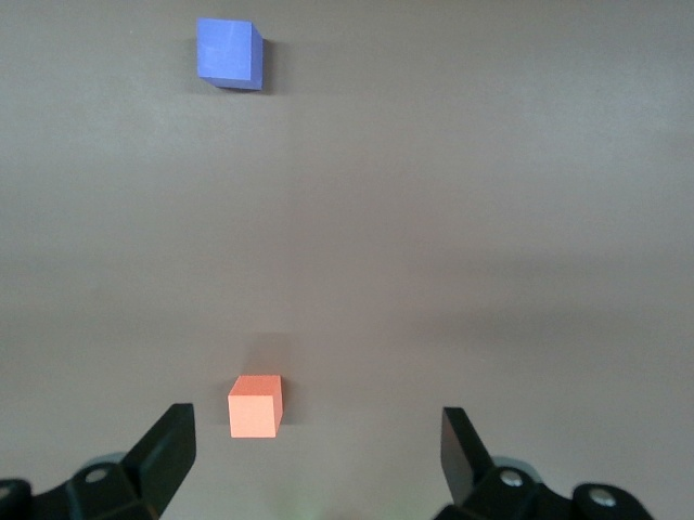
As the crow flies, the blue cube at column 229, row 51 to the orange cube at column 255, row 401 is 43 cm.
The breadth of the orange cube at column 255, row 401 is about 7 cm.
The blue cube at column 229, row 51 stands 6 cm high.
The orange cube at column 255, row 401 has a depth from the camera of 56 cm.
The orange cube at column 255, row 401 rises 6 cm from the tabletop.
